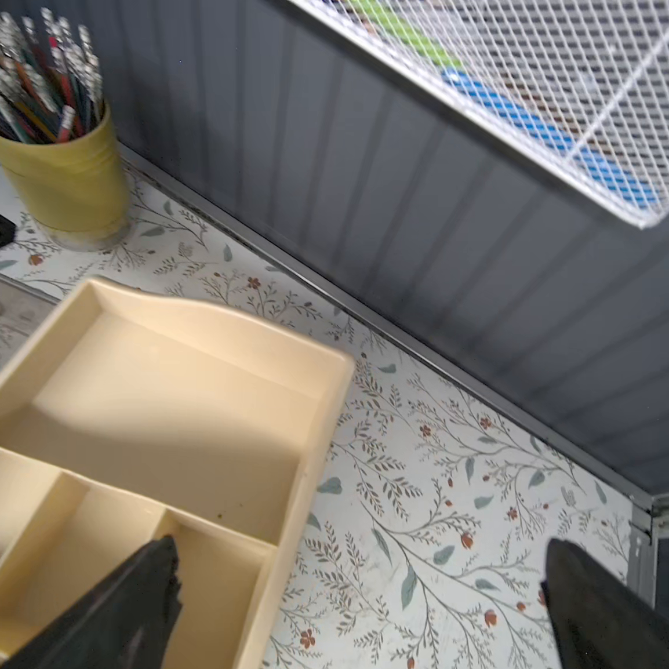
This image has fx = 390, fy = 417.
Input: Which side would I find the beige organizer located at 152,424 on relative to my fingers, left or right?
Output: left
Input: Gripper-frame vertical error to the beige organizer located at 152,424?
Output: 4.5 cm down
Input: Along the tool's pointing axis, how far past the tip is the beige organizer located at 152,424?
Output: 10.9 cm
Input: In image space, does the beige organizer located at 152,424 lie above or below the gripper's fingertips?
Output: above
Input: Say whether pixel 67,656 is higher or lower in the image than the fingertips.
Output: lower
